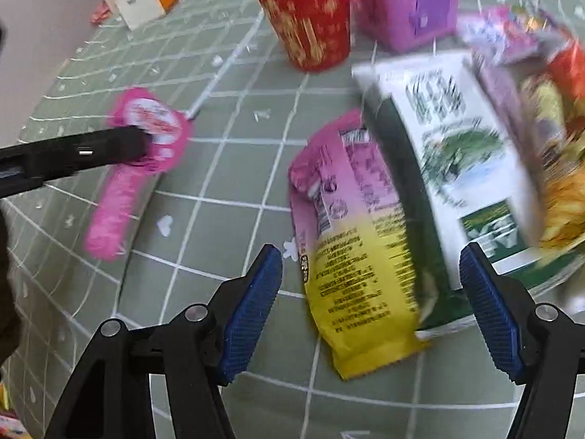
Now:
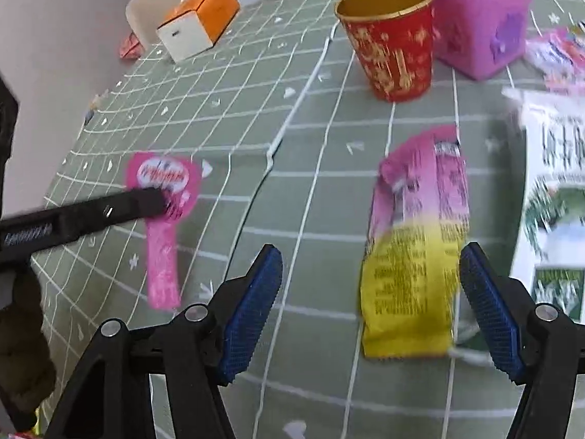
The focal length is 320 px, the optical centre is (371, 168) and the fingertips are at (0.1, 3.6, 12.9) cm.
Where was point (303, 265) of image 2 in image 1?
[201, 228]
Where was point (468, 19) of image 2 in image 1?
out of view
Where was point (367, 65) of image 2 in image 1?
[280, 35]
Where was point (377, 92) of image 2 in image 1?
[293, 62]
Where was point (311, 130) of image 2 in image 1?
[227, 99]
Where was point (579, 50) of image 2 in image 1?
[518, 30]
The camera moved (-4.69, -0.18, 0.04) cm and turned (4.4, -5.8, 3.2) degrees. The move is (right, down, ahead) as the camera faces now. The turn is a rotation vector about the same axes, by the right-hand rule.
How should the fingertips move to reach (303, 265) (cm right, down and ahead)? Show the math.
Match in image 1: (201, 228)
Lens distortion: too large to triangulate
Depth ≈ 18.5 cm
Right of the camera ≈ -4.1 cm
Down from the camera ≈ 5.9 cm
Offset = (right, down, depth) - fingertips = (-4.1, 5.9, 18.5) - (0.1, 3.6, 12.9) = (-4.2, 2.3, 5.6) cm
Between the fingers? no
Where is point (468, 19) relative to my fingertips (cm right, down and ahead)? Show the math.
Match in image 1: out of view, so can't triangulate
Depth ≈ 20.4 cm
Right of the camera ≈ 7.0 cm
Down from the camera ≈ -10.7 cm
Offset = (right, down, depth) - fingertips = (7.0, -10.7, 20.4) - (0.1, 3.6, 12.9) = (6.9, -14.3, 7.5) cm
Between the fingers? no
